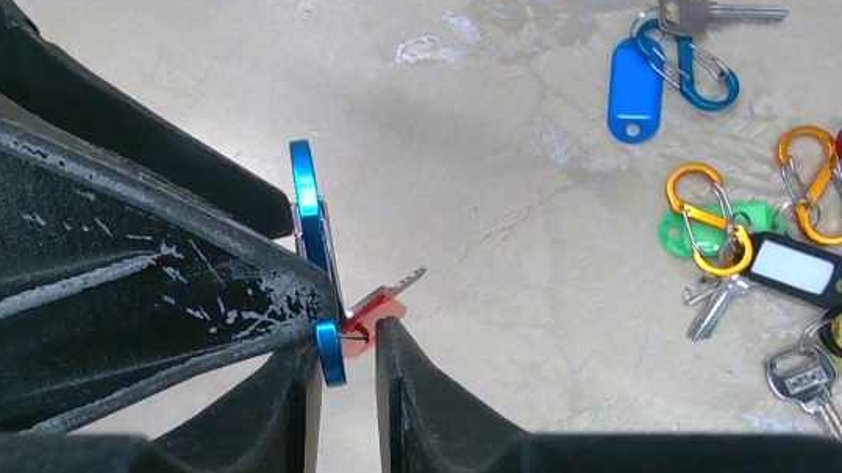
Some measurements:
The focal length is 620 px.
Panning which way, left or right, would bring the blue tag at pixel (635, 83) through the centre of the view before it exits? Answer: Right.
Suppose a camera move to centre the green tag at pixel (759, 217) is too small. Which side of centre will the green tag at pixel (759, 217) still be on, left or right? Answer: Right.
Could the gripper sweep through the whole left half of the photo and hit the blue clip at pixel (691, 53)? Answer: No.
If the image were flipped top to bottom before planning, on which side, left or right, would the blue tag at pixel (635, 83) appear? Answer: Right.
